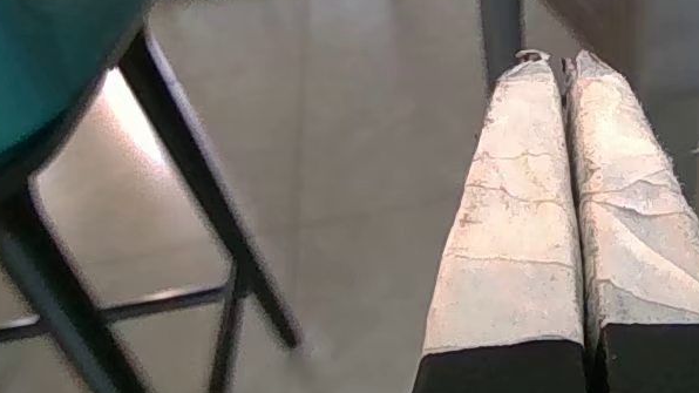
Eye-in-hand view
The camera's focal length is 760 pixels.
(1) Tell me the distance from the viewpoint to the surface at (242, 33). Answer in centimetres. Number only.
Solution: 194.6
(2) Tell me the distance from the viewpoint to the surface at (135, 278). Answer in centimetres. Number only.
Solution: 127.1
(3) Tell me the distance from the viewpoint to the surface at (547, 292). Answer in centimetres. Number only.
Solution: 8.4
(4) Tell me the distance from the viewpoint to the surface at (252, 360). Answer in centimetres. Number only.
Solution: 108.3
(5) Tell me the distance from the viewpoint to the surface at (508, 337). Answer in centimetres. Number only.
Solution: 8.0
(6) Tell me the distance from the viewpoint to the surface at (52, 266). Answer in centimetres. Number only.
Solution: 55.8
